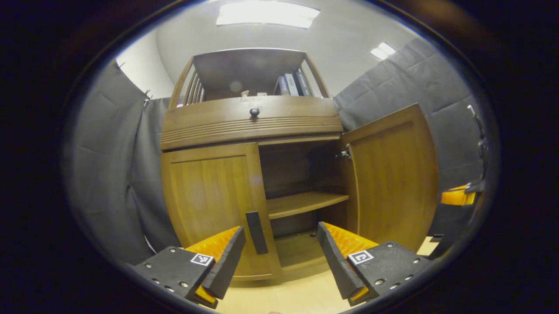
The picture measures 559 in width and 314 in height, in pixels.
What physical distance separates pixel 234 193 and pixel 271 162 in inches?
15.84

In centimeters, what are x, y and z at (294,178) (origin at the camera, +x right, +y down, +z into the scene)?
(7.3, 10.8, 67.6)

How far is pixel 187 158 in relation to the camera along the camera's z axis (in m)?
0.259

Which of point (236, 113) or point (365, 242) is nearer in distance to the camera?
point (365, 242)

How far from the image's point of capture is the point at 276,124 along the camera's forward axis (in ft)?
1.074

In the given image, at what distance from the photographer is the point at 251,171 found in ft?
0.928

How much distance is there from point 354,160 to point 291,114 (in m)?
0.210

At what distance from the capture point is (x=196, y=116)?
29.3cm

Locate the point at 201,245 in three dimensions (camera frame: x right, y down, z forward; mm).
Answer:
(-68, 86, 86)

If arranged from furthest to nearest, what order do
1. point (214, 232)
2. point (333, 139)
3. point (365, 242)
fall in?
point (333, 139) > point (214, 232) > point (365, 242)

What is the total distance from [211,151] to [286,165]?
0.448 m

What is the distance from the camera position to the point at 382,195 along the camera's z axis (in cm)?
23.1

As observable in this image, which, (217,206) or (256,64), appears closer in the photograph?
(217,206)

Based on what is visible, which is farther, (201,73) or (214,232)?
(201,73)

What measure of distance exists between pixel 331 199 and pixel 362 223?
121mm

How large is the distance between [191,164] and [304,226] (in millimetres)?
697

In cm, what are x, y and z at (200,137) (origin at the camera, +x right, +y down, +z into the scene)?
(-18.0, -5.5, 27.9)

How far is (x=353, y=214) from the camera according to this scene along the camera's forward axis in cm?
32.3

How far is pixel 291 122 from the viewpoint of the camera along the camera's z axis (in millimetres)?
337

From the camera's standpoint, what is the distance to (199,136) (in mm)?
281

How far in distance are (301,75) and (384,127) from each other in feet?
1.997

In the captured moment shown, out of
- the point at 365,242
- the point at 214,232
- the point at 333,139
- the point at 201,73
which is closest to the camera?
the point at 365,242

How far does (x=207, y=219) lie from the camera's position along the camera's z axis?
0.813ft
